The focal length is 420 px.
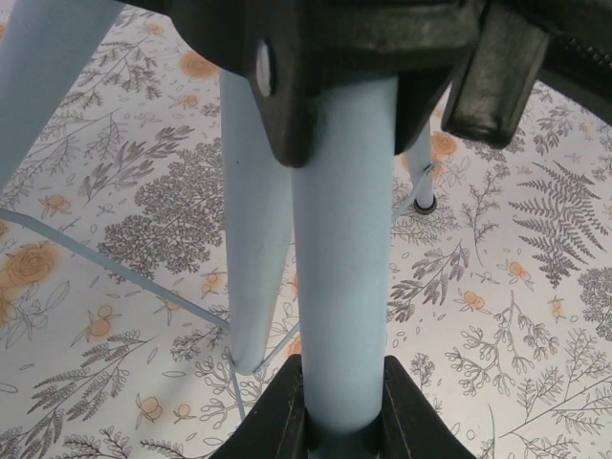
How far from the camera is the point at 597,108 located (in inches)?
2.65

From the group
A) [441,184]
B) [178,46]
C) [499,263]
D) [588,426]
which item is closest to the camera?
[588,426]

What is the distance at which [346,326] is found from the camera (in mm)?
65

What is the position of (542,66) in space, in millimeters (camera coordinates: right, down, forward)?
(38, -26, 64)

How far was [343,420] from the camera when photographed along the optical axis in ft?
0.224

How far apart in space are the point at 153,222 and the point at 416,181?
0.221 metres

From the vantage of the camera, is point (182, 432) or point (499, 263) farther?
point (499, 263)

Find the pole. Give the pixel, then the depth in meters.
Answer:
(342, 239), 0.060 meters

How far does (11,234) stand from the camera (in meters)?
0.300

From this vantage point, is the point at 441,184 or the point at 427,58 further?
the point at 441,184

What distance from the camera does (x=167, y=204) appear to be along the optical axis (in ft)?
1.082

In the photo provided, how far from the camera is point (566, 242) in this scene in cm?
37.1

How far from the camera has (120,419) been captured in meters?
0.251

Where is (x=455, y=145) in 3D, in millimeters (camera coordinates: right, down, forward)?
(154, -86, 414)

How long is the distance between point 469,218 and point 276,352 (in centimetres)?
21.1

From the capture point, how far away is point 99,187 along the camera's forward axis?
1.078 feet

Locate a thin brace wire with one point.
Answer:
(111, 268)

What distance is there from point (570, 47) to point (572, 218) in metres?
0.391

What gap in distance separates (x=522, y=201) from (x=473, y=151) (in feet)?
0.230
